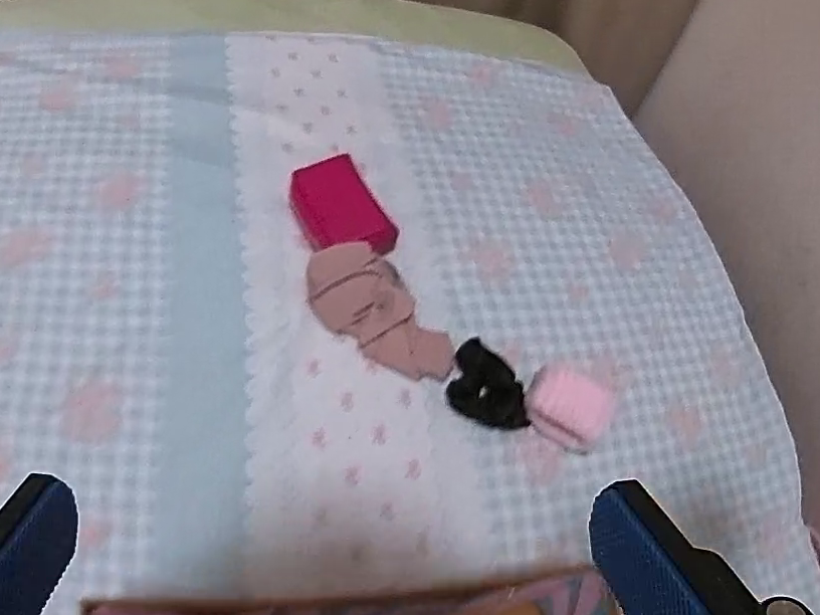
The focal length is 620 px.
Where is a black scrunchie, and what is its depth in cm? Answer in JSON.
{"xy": [482, 387], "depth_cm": 48.1}
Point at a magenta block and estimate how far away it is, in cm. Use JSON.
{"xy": [342, 206], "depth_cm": 53.1}
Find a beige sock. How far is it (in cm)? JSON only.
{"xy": [372, 312], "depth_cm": 49.5}
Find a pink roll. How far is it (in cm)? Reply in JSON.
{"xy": [573, 407], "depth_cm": 45.8}
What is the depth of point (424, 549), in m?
0.423
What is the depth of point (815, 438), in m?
0.606
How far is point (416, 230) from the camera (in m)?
0.582
